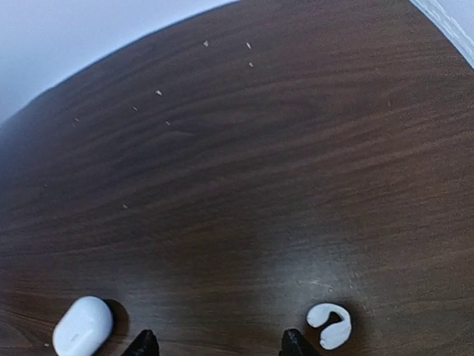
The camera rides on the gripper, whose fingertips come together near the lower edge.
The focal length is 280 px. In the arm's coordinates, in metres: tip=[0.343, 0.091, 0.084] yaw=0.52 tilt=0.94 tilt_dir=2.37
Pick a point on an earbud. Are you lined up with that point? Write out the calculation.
Earbud: pixel (336, 334)
Where the gripper would land if it went straight down: (264, 336)
Error right in the picture ≈ 0.043 m
Error up in the picture ≈ -0.003 m
Picture right, in the arm's axes = (cos(yaw), sin(yaw)) = (cos(0.52), sin(0.52)) = (0.868, 0.497)
Picture up, in the arm's axes = (-sin(yaw), cos(yaw)) = (-0.497, 0.868)
Move = error right × picture right + error up × picture up = 0.043 × (0.868, 0.497) + (-0.003) × (-0.497, 0.868) = (0.039, 0.019) m
Target = tip + move = (0.343, 0.091) + (0.039, 0.019) = (0.382, 0.110) m
Distance to move = √(0.039² + 0.019²) = 0.043 m
Lined up (within 0.02 m)? 0.043 ≥ 0.02, so no
